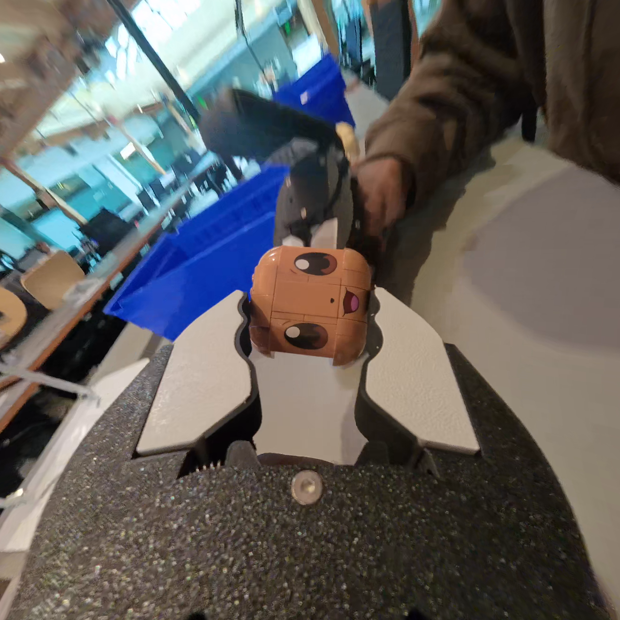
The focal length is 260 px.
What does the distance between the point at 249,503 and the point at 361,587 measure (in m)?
0.022

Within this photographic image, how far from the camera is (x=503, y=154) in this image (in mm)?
291

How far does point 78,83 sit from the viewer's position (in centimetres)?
453.8

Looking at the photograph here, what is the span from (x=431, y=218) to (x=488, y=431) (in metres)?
0.273

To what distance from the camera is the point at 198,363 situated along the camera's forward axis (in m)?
0.082

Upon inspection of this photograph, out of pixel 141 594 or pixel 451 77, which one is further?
pixel 451 77

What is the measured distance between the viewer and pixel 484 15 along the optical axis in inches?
9.59

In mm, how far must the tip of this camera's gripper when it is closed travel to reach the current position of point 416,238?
187

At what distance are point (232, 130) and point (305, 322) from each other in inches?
5.09

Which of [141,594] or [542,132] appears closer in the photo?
[141,594]

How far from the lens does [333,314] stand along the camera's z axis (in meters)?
0.125

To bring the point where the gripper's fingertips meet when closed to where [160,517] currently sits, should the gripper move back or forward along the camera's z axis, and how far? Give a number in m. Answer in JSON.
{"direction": "back", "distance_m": 0.098}

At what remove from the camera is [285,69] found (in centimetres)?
460.2

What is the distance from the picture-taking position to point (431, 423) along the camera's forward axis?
0.065m

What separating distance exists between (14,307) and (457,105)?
63.2cm

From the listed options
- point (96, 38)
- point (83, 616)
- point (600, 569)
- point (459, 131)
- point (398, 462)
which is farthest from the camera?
point (96, 38)

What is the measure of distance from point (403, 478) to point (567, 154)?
0.331m

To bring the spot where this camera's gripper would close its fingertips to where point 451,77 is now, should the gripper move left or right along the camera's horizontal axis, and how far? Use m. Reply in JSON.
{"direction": "right", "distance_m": 0.151}

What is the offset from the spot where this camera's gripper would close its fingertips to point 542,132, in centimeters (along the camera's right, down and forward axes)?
(25.7, -18.6, 14.3)

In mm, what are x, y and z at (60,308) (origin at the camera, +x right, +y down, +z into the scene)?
(-1661, -10, 1732)

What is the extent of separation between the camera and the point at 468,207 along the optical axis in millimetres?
267

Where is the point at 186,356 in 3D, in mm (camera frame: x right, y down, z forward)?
(-41, 15, 85)

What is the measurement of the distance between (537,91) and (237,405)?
37.9 cm

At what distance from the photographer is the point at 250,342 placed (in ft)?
0.348

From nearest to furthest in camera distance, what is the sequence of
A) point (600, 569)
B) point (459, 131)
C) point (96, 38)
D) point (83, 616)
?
point (83, 616)
point (600, 569)
point (459, 131)
point (96, 38)

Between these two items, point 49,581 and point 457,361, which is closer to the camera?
point 49,581

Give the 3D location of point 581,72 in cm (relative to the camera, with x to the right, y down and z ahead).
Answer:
(18.1, -15.8, 17.4)
